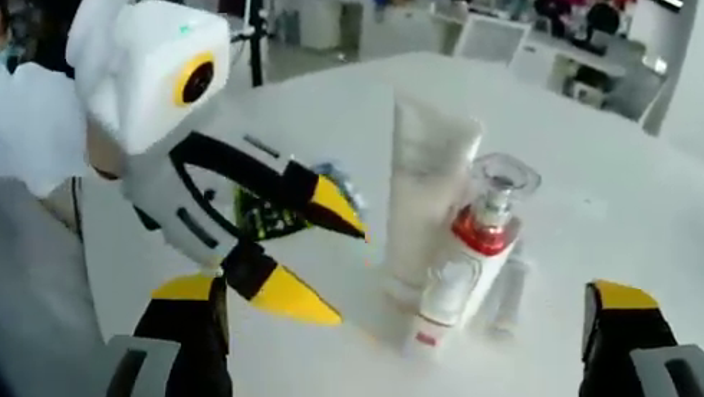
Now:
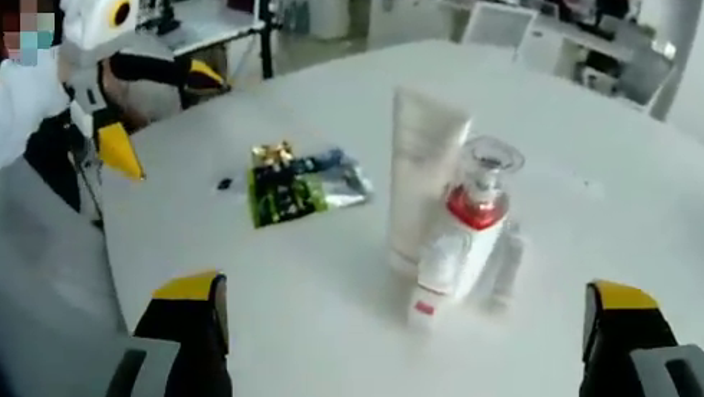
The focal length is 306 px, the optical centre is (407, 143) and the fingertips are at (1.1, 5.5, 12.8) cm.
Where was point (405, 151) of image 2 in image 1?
[407, 167]
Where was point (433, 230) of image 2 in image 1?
[437, 255]
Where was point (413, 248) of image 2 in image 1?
[414, 273]
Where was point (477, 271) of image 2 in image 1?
[482, 296]
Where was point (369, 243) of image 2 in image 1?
[364, 266]
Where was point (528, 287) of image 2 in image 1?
[533, 313]
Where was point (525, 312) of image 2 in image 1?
[529, 340]
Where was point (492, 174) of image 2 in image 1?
[503, 195]
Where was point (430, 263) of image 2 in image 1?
[435, 292]
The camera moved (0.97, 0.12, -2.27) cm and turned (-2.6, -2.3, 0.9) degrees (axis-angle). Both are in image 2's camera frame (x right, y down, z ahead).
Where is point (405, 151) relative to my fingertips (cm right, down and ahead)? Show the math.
Match in image 1: (407, 167)
Lens distortion: small
Without the rotation = (407, 167) rotated by (2.6, 2.3, -0.9) degrees = (420, 153)
Shift in x = 420 - 405 = 15 px
Pixels from centre = 420 - 407 = 13 px
Depth = (focal length * move right - pixels from centre * move ahead) / shift = (306 * 0.97 - 13 * (-2.27)) / 15 = (296.82 - (-29.51)) / 15 = 326.33 / 15 = 21.8 cm
Right of the camera = (x - centre x) * depth / focal length = (405 - 407) * 21.8 / 306 = -0.1 cm
Down from the camera = (y - centre y) * depth / focal length = (151 - 143) * 21.8 / 306 = 0.6 cm
From the fingertips = (right, down, depth) - fingertips = (-0.1, 0.6, 21.8) - (1.1, 5.5, 12.8) = (-1.2, -4.9, 9.0) cm
Would the fingertips close on that exact spot? no
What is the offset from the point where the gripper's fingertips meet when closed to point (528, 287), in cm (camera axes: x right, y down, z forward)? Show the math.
Match in image 1: (533, 313)
Lens distortion: too large to triangulate
Depth by eye: about 27.9 cm
Right of the camera: about 12.8 cm
Down from the camera: about 15.2 cm
From the fingertips = (right, down, depth) - fingertips = (12.8, 15.2, 27.9) - (1.1, 5.5, 12.8) = (11.7, 9.7, 15.1) cm
Would the fingertips close on that exact spot? no
